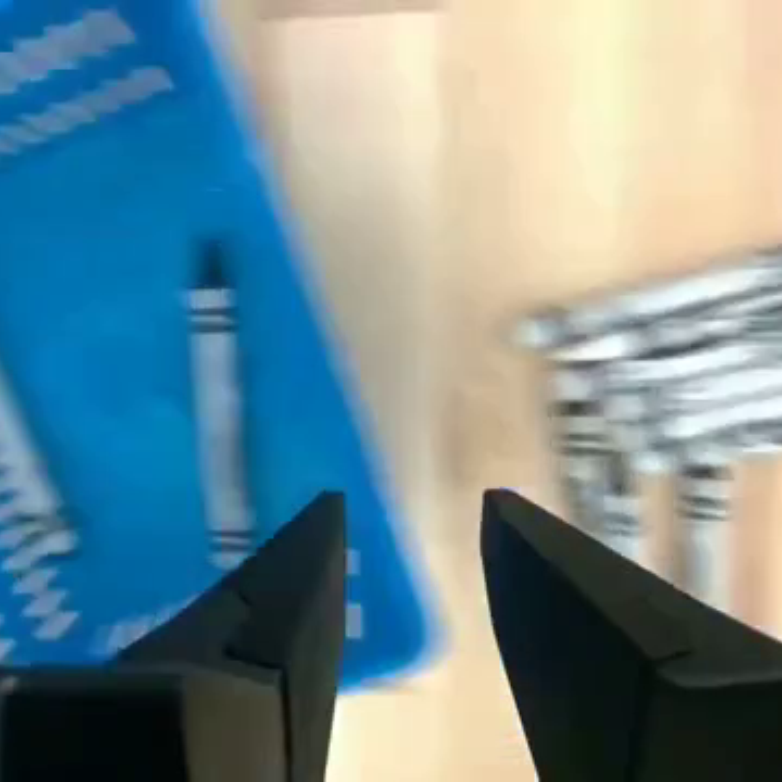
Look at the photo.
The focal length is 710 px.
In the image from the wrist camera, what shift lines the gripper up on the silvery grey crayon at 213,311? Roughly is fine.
Left 5 centimetres, up 1 centimetre.
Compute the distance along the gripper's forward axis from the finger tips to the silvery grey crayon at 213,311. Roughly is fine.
8 centimetres.
